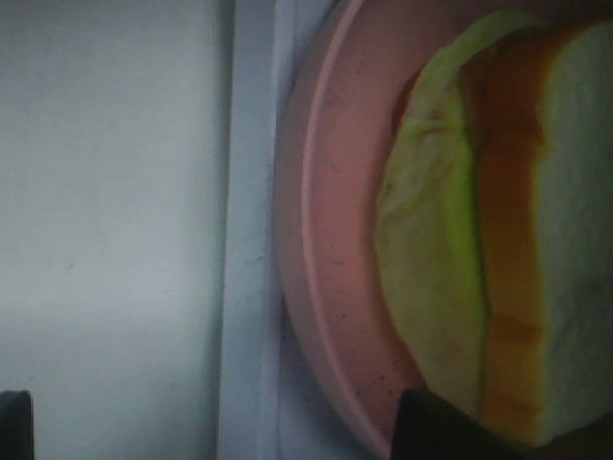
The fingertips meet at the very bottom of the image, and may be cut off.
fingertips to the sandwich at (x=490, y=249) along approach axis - 8 centimetres
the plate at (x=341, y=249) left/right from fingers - 4 centimetres to the right
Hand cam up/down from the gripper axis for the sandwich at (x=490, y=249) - up
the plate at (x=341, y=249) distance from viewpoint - 20 centimetres
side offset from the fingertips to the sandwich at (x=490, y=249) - 9 centimetres to the right
